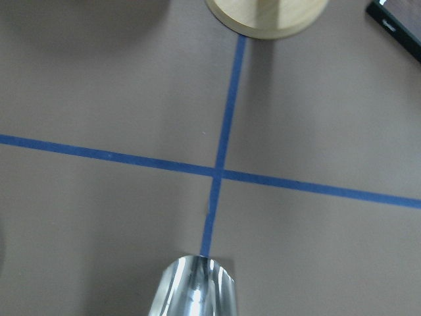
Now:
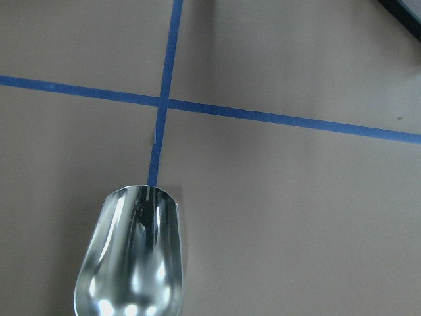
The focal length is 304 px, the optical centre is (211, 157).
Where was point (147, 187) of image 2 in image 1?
[202, 260]
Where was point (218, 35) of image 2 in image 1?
[272, 107]
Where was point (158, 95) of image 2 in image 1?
[213, 166]
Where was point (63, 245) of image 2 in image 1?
[117, 314]
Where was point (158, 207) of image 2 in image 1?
[212, 281]
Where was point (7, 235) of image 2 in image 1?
[62, 302]
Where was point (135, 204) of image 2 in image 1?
[190, 277]
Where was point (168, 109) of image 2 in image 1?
[223, 179]
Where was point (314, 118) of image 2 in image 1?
[368, 191]
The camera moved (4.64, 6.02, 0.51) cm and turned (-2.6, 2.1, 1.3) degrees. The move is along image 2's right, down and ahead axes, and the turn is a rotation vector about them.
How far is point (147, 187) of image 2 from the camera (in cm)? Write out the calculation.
In image 1: (202, 260)
Lens distortion: small
Without the rotation = (202, 260) rotated by (2.6, -2.1, -1.3) degrees = (193, 245)
Shift in y = 245 - 187 = 58 px
Pixels from centre = 245 - 157 = 88 px
Depth = (focal length · move down - pixels from centre · move ahead) / shift = (304 · 6.02 - 88 · 0.51) / 58 = (1830.08 - 44.88) / 58 = 1785.2 / 58 = 30.8 cm
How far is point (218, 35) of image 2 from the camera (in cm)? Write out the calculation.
In image 1: (272, 107)
Lens distortion: small
Without the rotation = (272, 107) rotated by (2.6, -2.1, -1.3) degrees = (260, 92)
Shift in y = 92 - 35 = 57 px
Pixels from centre = 92 - 157 = -65 px
Depth = (focal length · move down - pixels from centre · move ahead) / shift = (304 · 6.02 - (-65) · 0.51) / 57 = (1830.08 - (-33.15)) / 57 = 1863.23 / 57 = 32.7 cm
